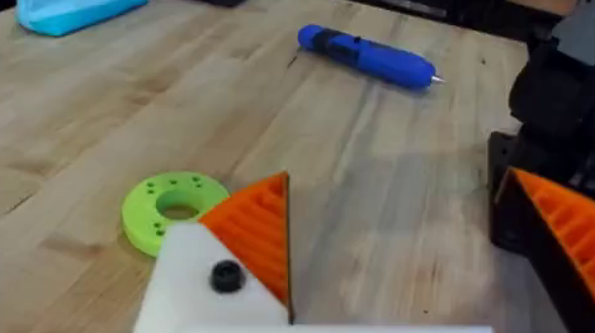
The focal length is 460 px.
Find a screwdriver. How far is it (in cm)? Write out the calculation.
Position in the image: (387, 62)
Edges: (365, 71), (376, 43)
Size in pixels = sqrt((376 - 365)^2 + (71 - 43)^2) = 30 px
Real size: about 4.1 cm
Distance = focal length * real size / size in pixels = 460 * 4.1 / 30 = 62.9 cm
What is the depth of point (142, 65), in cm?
59.6
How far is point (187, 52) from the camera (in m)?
0.643
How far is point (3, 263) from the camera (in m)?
0.332
